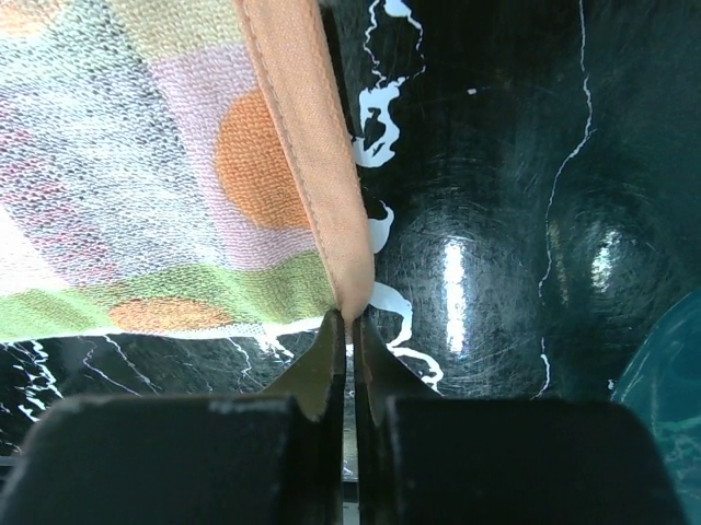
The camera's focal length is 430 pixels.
**Question:** Depth reading at the point at (82, 336)?
1. 11.4 centimeters 2. 18.5 centimeters
**Answer:** 2

**Question:** For this image, determine the depth of the point at (61, 65).
1. 2.2 centimeters 2. 6.0 centimeters 3. 3.6 centimeters 4. 9.9 centimeters
**Answer:** 4

**Question:** What's the range from the camera to the point at (56, 341)?
1. 9.4 centimeters 2. 38.9 centimeters 3. 19.1 centimeters 4. 79.3 centimeters
**Answer:** 3

**Question:** depth of the point at (387, 24)
1. 5.3 centimeters 2. 2.0 centimeters 3. 3.2 centimeters 4. 8.6 centimeters
**Answer:** 4

**Question:** The point at (517, 63) — depth?
1. 4.2 centimeters 2. 8.8 centimeters
**Answer:** 2

**Question:** So how far away from us is the point at (57, 73) in this picture?
1. 15.8 centimeters 2. 10.1 centimeters 3. 6.5 centimeters 4. 4.2 centimeters
**Answer:** 2

**Question:** Could you estimate how far the point at (340, 61) is from the camera?
1. 30.1 centimeters 2. 16.7 centimeters 3. 54.5 centimeters 4. 9.2 centimeters
**Answer:** 4

